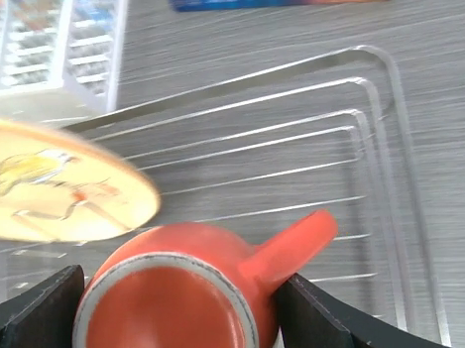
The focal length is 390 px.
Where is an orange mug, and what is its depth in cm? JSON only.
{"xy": [169, 345], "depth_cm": 11.4}
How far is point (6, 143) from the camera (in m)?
0.249
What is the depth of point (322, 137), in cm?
33.5
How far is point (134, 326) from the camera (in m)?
0.115
